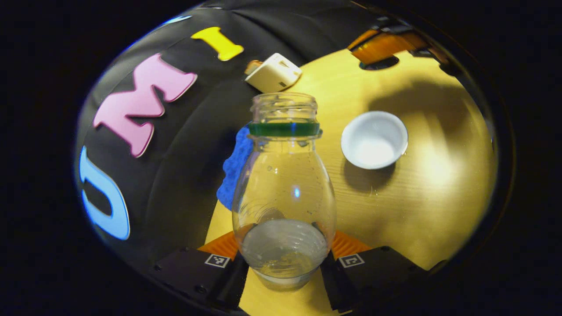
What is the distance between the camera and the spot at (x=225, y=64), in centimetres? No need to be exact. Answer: Approx. 41 cm.
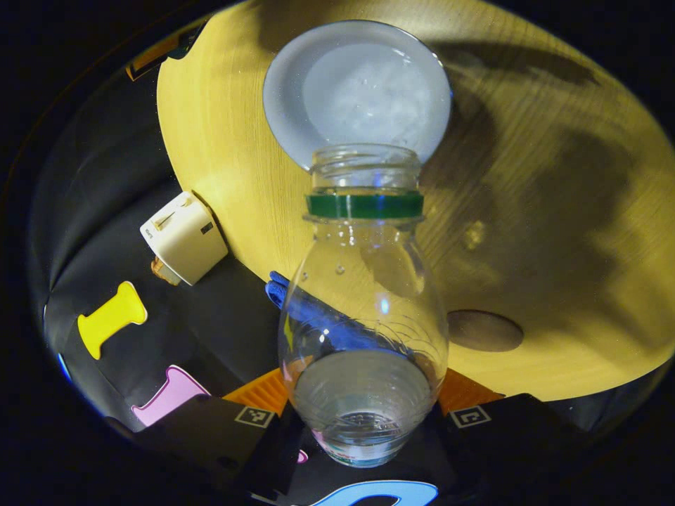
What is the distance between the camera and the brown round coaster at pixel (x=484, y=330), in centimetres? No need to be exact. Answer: Approx. 16 cm.
